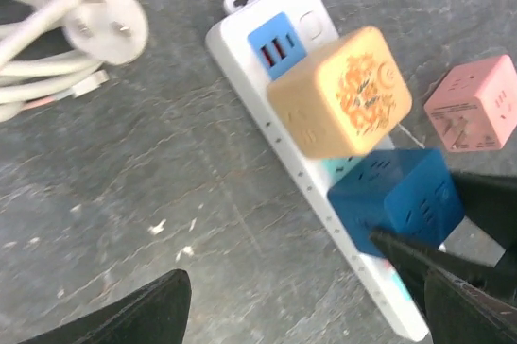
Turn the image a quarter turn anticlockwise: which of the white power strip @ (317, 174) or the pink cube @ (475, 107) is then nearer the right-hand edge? The white power strip.
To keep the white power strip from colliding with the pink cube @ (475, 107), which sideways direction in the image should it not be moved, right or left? Right.
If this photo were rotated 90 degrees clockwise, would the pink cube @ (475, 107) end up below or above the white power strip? Below.
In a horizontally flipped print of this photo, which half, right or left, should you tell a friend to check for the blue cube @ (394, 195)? Left.
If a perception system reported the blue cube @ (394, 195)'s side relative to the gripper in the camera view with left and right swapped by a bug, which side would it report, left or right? Left.
